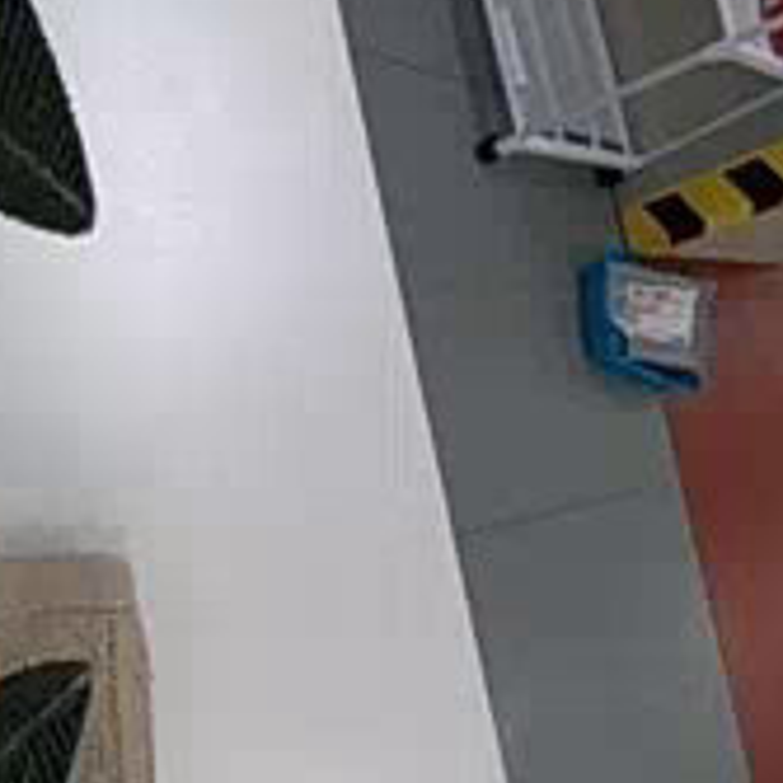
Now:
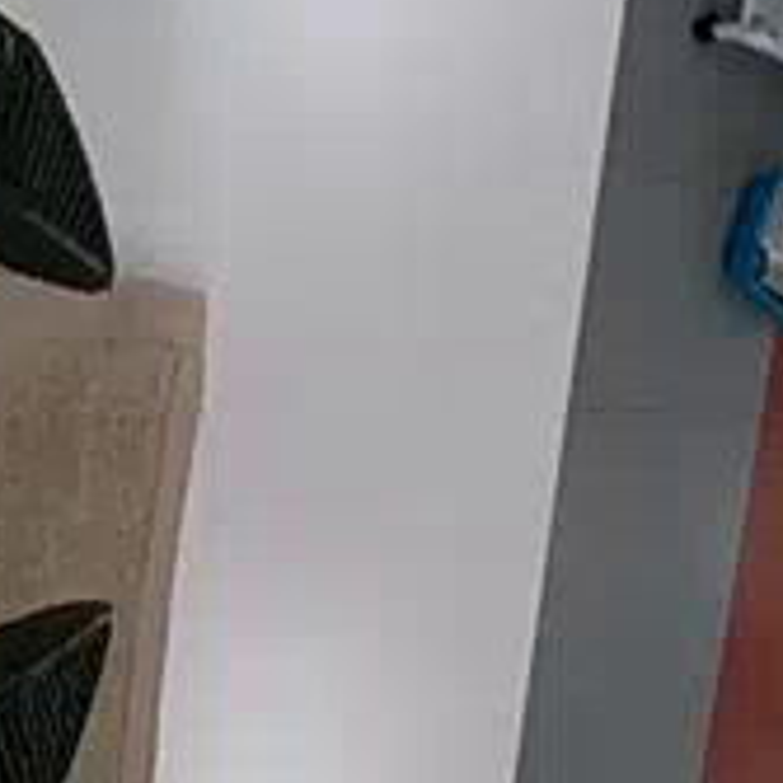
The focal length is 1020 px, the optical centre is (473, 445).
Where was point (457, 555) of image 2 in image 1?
[324, 426]
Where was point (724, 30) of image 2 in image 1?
[504, 145]
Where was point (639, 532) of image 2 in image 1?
[607, 631]
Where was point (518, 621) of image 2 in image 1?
[422, 498]
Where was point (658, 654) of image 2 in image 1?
[676, 752]
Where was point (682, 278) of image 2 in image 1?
[553, 376]
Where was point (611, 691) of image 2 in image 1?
out of view
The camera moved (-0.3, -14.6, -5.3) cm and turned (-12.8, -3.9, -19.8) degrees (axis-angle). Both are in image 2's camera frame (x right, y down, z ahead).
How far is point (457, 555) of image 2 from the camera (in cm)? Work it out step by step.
Same point in image 1: (324, 426)
Lens distortion: small
Corrected for the turn = (324, 426) rotated by (12.8, 3.9, 19.8) degrees = (445, 159)
Parallax in y = 159 - 555 = -396 px
Pixels from centre = 159 - 445 = -286 px
Depth = (focal length * move down - pixels from centre * move ahead) / parallax = (1020 * (-14.6) - (-286) * (-5.3)) / (-396) = (-14892 - 1515.8) / (-396) = -16407.8 / (-396) = 41.4 cm
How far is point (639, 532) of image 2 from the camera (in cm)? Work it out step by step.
Same point in image 1: (607, 631)
Lens distortion: small
Corrected for the turn = (607, 631) rotated by (12.8, 3.9, 19.8) degrees = (642, 452)
Parallax in y = 452 - 532 = -80 px
Pixels from centre = 452 - 445 = 7 px
Depth = (focal length * move down - pixels from centre * move ahead) / parallax = (1020 * (-14.6) - 7 * (-5.3)) / (-80) = (-14892 - (-37.1)) / (-80) = -14854.9 / (-80) = 185.7 cm
